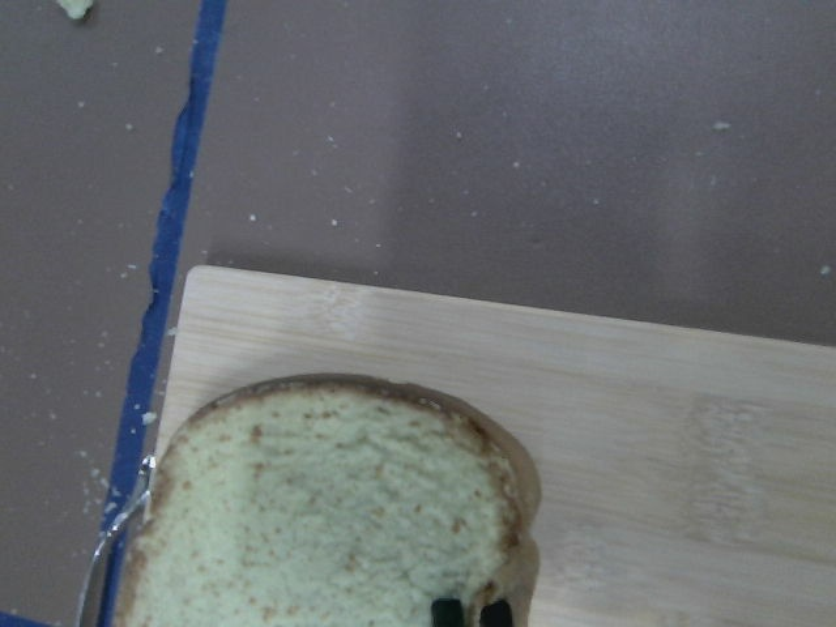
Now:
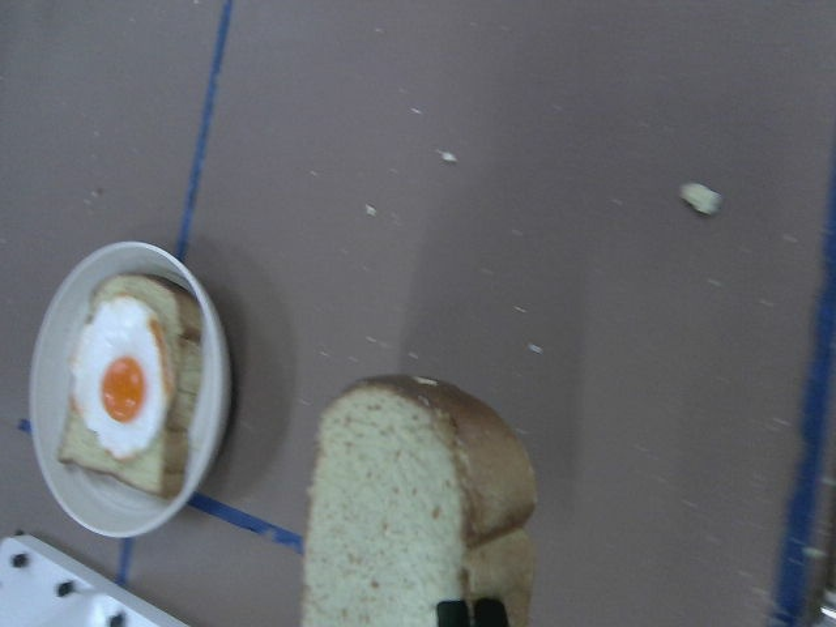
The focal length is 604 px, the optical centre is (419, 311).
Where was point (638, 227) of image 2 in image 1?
[11, 38]
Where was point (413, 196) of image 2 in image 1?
out of view
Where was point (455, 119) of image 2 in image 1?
out of view
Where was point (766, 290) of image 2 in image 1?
[132, 111]
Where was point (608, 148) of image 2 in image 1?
out of view
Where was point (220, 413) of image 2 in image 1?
out of view
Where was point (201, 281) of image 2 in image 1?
out of view
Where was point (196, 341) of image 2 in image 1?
out of view
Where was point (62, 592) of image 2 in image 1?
out of view
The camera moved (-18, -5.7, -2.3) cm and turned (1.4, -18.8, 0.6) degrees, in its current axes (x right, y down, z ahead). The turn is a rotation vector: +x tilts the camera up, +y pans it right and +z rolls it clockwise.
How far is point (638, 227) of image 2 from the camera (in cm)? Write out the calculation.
Same point in image 1: (11, 38)
Lens distortion: small
Corrected for the turn = (11, 38) rotated by (-1.4, 18.8, -0.6) degrees = (255, 95)
Disparity in x = 255 - 638 = -383 px
Pixels from centre = 255 - 419 = -164 px
Depth = (focal length * move right - pixels from centre * move ahead) / disparity = (604 * (-18) - (-164) * (-2.3)) / (-383) = (-10872 - 377.2) / (-383) = -11249.2 / (-383) = 29.4 cm
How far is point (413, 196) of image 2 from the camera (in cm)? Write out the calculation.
Same point in image 1: out of view, so can't triangulate
Depth by eye ≈ 35.4 cm
